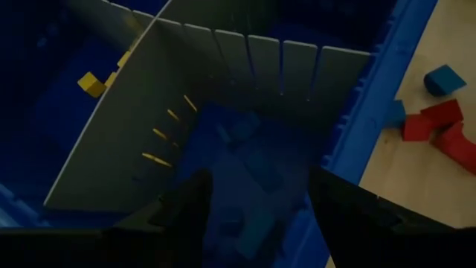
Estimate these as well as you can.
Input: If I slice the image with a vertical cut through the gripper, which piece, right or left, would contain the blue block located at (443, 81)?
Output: right
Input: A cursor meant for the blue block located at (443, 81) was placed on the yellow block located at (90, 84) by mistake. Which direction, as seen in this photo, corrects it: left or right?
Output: right
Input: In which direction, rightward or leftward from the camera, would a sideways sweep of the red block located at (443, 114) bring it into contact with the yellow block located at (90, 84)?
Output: leftward
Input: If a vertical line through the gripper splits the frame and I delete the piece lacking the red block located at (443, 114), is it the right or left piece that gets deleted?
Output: left
